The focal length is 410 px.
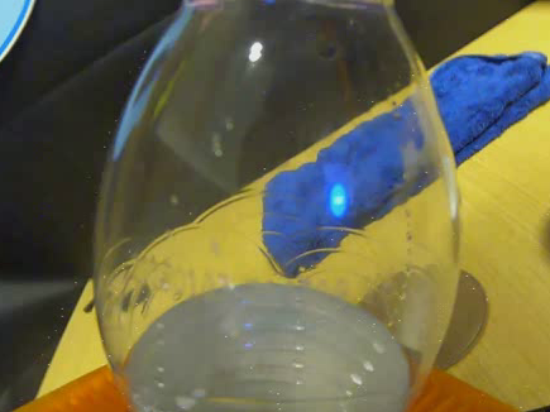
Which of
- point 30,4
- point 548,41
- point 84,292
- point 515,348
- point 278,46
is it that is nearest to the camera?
point 278,46

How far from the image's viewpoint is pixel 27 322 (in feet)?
1.692

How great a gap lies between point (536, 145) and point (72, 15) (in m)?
0.477

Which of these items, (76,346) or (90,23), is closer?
(90,23)

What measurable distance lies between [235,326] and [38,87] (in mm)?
428

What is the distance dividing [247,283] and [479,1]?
61.9 centimetres

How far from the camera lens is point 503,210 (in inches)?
11.07

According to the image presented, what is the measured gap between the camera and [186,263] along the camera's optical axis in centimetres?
6.4

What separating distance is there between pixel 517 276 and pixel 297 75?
248 millimetres

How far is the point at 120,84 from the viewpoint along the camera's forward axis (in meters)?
0.394

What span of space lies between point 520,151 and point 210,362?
35.2 cm

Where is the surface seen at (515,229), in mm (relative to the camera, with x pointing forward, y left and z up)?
(261, -177, -25)

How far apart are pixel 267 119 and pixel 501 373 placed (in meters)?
0.229

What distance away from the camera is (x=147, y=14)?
0.357 m

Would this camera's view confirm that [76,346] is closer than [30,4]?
No

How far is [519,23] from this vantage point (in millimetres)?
479

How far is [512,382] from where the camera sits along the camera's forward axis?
183mm

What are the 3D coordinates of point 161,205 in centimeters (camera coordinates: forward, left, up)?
(6.3, 1.8, 0.0)

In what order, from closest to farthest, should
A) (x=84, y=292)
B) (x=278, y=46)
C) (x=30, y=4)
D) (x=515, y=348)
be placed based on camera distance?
(x=278, y=46) < (x=515, y=348) < (x=30, y=4) < (x=84, y=292)

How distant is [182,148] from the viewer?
6.2 cm

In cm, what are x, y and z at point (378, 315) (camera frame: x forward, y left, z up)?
(6.8, -1.8, -2.2)

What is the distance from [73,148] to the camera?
1.389 feet

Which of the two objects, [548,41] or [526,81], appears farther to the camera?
[548,41]
